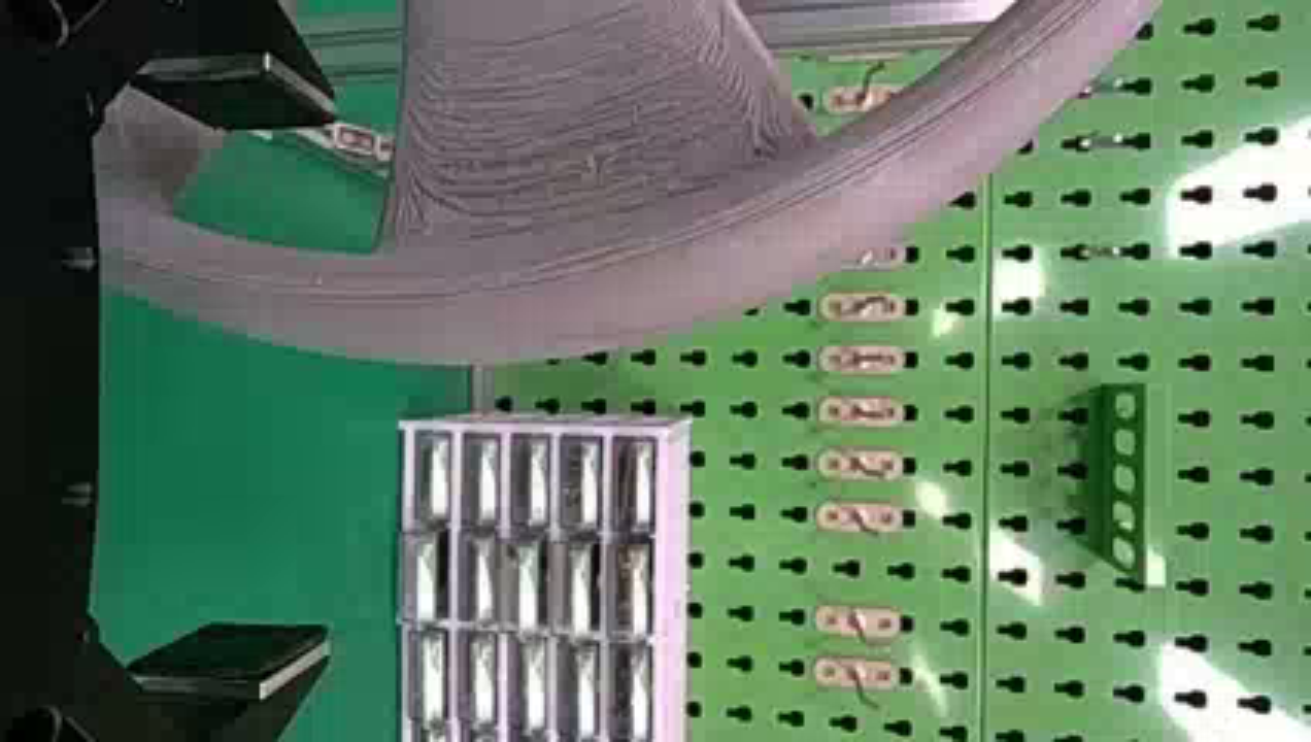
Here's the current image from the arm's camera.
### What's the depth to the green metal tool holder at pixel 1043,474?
about 0.608 metres

